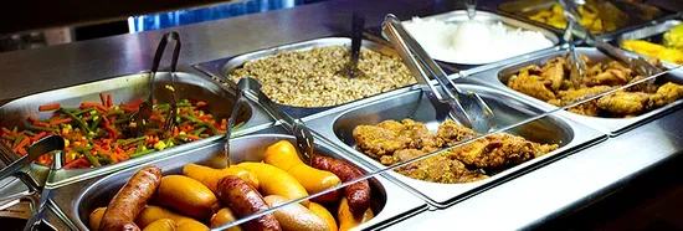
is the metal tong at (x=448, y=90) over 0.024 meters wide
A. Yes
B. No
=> A. Yes
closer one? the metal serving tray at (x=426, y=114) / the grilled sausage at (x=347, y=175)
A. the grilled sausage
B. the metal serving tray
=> A. the grilled sausage
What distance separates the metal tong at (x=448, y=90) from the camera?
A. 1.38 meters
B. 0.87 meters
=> A. 1.38 meters
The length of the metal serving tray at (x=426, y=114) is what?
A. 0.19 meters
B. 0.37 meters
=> B. 0.37 meters
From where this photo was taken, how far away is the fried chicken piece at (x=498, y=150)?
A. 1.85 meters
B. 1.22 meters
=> B. 1.22 meters
